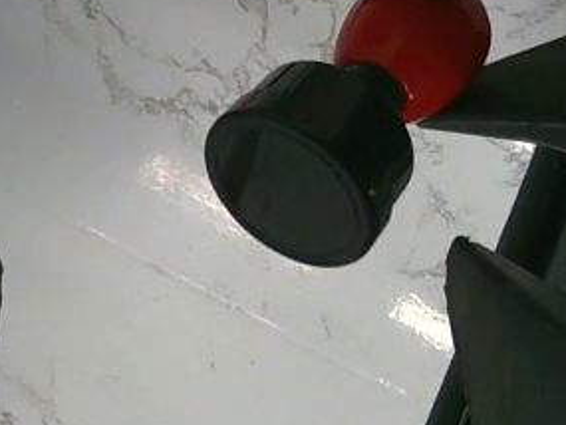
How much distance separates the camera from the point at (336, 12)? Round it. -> 38 centimeters
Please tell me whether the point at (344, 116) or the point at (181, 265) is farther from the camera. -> The point at (181, 265)
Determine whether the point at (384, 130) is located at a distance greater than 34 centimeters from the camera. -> No
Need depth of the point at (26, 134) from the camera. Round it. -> 31 centimeters
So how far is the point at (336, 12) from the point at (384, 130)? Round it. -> 24 centimeters
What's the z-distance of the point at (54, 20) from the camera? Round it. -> 31 centimeters
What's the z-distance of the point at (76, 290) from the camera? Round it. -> 32 centimeters
